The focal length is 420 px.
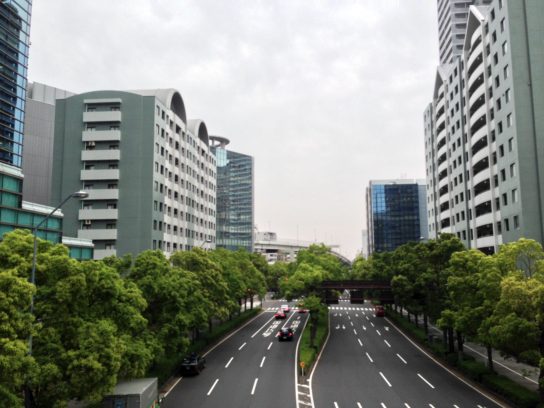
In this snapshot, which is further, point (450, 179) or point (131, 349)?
point (450, 179)

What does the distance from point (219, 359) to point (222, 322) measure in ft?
44.9

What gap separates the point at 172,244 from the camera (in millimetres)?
69812

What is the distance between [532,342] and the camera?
23.3 metres

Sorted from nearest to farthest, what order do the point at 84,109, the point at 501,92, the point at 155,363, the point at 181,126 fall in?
1. the point at 155,363
2. the point at 501,92
3. the point at 84,109
4. the point at 181,126

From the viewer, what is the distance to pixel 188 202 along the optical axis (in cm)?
7931

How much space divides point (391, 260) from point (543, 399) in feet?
166

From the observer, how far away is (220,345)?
48.5 metres

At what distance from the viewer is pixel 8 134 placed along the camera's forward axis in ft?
154

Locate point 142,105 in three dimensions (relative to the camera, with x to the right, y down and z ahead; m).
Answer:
(-19.09, -14.48, 61.75)

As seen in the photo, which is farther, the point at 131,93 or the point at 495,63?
the point at 131,93

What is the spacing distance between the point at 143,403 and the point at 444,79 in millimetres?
70396

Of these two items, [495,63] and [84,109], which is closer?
[495,63]

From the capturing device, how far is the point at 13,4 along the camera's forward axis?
48844 mm

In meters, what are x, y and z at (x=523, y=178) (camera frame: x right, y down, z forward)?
(26.38, -2.63, 43.81)

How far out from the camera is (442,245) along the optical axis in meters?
40.9

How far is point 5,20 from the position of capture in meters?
47.3

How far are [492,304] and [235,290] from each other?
33.1 m

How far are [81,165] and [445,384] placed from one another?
5371cm

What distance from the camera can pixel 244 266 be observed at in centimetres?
7000

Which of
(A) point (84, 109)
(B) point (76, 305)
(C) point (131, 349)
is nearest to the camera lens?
(B) point (76, 305)

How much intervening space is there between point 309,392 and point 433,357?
18544 millimetres

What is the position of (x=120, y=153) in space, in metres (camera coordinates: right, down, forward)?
(-22.10, -7.34, 60.91)
